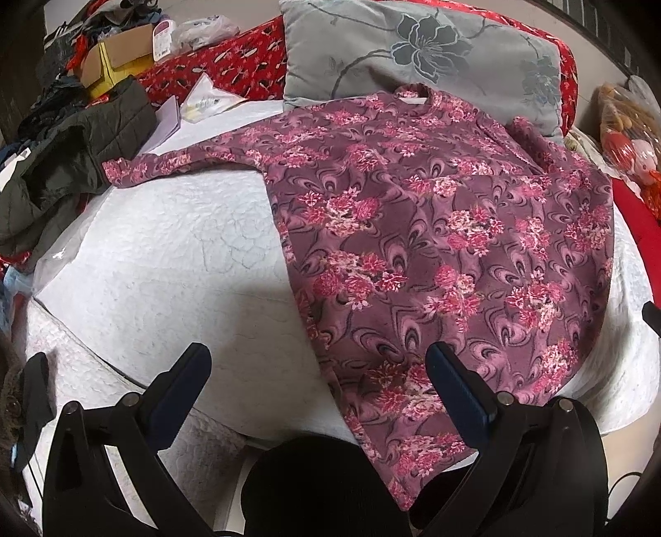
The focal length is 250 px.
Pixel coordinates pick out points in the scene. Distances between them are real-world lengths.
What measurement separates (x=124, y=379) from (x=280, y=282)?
0.667ft

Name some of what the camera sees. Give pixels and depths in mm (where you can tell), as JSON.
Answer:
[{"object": "white quilted bed", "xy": [173, 256], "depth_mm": 229}, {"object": "dark jacket", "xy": [70, 165]}, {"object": "grey flowered pillow", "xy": [421, 54]}]

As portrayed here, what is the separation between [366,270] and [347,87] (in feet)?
1.29

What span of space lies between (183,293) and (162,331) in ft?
0.14

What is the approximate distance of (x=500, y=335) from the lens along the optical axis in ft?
0.54

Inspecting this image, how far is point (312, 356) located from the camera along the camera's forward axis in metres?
0.18

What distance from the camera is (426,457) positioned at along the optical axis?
0.457 ft

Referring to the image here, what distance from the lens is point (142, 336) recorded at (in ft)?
0.65

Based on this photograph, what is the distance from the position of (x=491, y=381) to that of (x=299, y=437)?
6.17 inches

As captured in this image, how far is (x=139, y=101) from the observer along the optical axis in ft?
1.26

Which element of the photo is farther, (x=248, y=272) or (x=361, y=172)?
(x=361, y=172)

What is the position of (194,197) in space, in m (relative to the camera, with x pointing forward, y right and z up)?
(0.275, -0.154, 0.090)

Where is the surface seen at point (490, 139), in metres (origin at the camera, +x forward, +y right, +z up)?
(0.319, 0.292, 0.226)

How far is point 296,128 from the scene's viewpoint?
0.34 m

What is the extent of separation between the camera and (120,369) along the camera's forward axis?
192mm

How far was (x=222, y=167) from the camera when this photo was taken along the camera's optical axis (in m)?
0.31

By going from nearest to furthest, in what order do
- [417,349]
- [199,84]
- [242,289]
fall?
[417,349], [242,289], [199,84]
